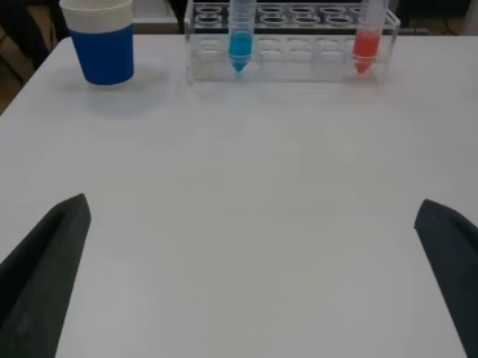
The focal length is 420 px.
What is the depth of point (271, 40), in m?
0.57
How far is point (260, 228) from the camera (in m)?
0.32
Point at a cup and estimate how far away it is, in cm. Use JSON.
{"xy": [98, 14], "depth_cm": 42.2}
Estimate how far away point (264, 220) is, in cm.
32.6
